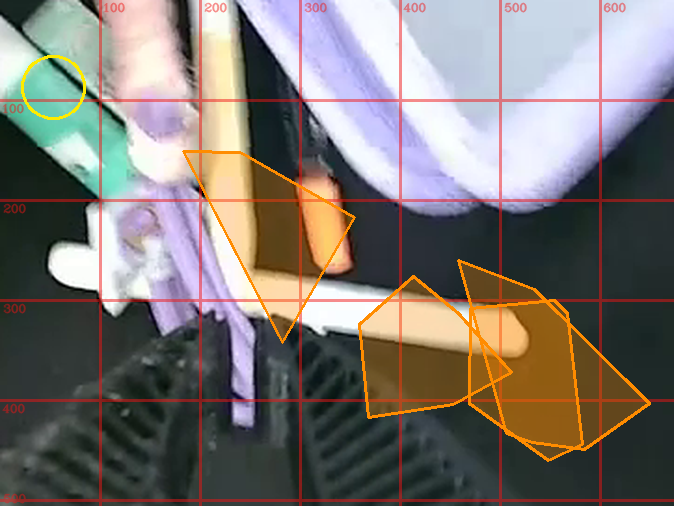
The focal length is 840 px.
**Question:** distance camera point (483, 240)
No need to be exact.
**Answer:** 27 cm.

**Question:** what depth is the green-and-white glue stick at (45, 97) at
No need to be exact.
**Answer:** 22 cm.

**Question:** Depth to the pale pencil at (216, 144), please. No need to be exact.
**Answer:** 23 cm.

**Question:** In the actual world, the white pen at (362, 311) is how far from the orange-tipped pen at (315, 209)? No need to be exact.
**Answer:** 4 cm.

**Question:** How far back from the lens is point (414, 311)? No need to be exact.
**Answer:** 26 cm.

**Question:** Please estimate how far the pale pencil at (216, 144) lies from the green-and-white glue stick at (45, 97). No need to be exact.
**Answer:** 5 cm.

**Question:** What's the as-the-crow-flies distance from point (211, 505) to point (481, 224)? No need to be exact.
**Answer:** 12 cm.

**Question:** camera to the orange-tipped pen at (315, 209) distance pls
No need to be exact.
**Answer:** 25 cm.

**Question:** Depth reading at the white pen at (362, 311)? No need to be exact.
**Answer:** 26 cm.

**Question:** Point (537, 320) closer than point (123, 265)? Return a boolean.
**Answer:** False

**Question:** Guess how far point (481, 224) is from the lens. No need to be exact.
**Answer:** 27 cm.

